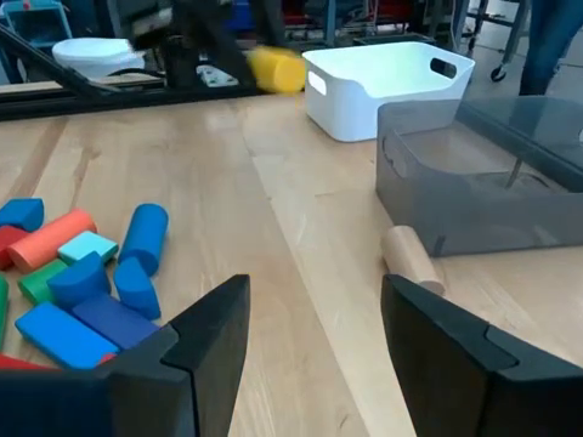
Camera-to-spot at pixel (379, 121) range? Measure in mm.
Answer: About 365 millimeters
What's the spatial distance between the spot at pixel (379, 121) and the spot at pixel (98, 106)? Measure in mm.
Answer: About 437 millimeters
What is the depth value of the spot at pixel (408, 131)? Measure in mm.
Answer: About 390 millimeters
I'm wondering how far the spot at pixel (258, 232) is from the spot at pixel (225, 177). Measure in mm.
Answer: About 105 millimeters
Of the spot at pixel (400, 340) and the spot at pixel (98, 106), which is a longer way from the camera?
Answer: The spot at pixel (98, 106)
